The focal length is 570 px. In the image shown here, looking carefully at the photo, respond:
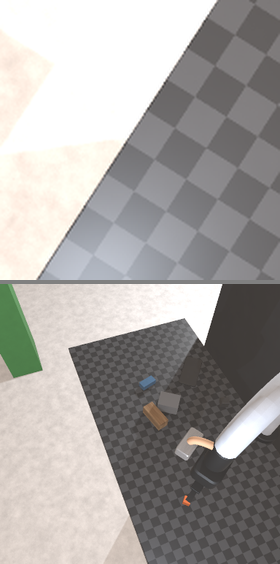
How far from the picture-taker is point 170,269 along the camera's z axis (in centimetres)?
40.4

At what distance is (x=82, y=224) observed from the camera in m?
0.421

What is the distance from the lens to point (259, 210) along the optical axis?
1.288ft

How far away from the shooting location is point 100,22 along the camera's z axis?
55.73 inches
